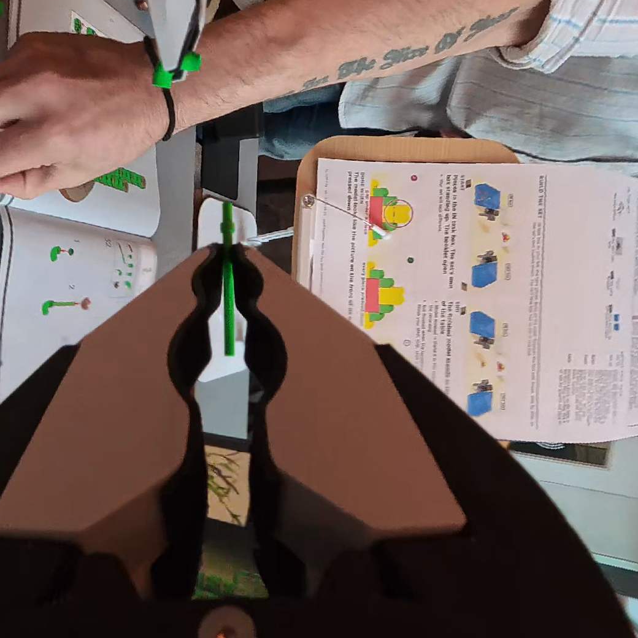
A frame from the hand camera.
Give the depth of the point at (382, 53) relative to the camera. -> 376 mm.
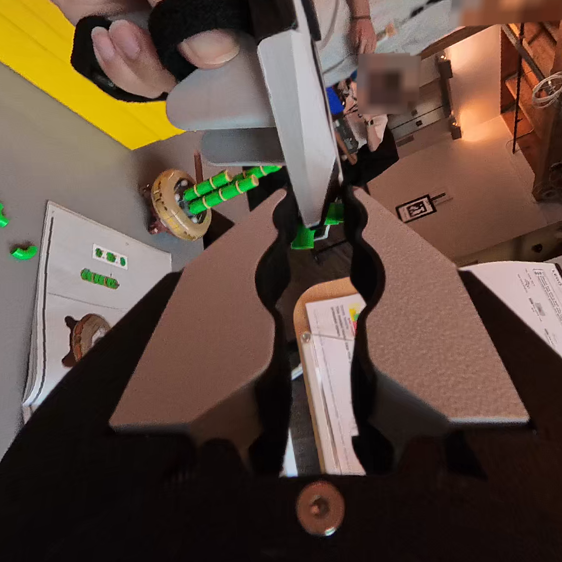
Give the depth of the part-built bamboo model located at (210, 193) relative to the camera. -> 551 mm.
